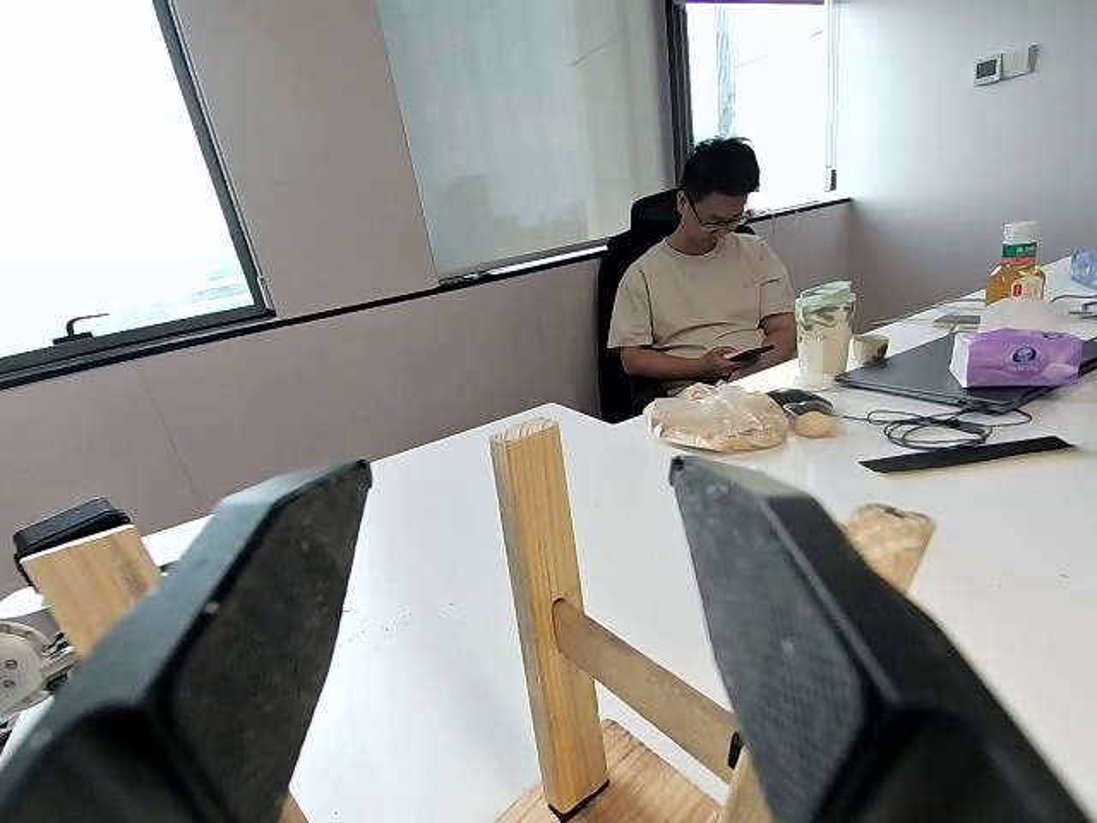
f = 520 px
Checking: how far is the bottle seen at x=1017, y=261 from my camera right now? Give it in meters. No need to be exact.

0.75 m from the camera.

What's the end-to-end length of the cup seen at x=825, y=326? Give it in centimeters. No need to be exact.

My estimate is 15 cm.

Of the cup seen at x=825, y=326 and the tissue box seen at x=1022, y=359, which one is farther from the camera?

The cup, it's more distant.

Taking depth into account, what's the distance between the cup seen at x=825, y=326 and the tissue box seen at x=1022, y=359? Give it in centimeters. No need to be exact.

Around 25 cm, point to point.

